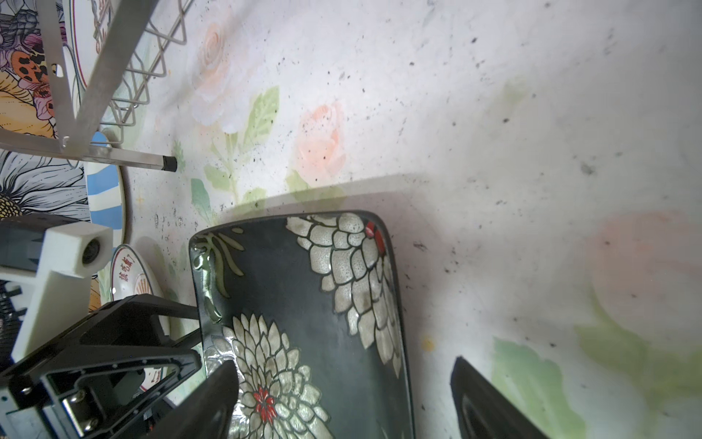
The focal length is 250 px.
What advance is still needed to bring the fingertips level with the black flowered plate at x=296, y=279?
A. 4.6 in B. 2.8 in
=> B.
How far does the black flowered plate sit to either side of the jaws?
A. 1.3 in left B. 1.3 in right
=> A.
